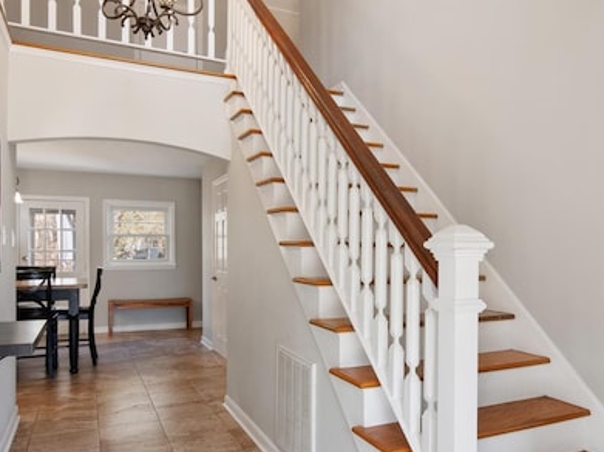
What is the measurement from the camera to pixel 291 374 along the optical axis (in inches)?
109

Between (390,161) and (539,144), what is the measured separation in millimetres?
1412

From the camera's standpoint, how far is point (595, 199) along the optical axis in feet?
6.89

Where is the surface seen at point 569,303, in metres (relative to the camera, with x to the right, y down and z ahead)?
(1.21, 0.35, 2.21)

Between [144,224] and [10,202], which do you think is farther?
[144,224]

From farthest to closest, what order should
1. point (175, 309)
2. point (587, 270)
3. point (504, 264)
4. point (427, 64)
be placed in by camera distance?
point (175, 309) > point (427, 64) > point (504, 264) > point (587, 270)

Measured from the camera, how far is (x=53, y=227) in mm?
8013

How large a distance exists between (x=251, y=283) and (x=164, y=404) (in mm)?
1462

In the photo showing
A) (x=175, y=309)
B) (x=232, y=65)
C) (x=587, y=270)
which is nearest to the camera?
(x=587, y=270)

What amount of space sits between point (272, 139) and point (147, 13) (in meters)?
1.35

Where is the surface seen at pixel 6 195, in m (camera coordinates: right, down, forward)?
(-1.75, -0.18, 3.38)

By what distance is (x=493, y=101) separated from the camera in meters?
2.73

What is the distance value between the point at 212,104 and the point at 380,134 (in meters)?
1.30

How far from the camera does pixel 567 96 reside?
7.41 feet

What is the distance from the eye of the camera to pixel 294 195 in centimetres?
289

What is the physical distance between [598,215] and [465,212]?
0.92 m

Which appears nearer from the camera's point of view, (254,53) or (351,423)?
(351,423)

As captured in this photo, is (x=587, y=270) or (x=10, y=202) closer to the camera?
(x=587, y=270)

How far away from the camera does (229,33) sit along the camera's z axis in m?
4.30

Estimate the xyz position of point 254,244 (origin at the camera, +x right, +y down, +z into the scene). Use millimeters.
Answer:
(-300, 126, 3452)

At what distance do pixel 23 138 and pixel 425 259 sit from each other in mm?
2980

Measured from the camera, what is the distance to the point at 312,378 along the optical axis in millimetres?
2507

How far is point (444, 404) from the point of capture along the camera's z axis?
1555mm
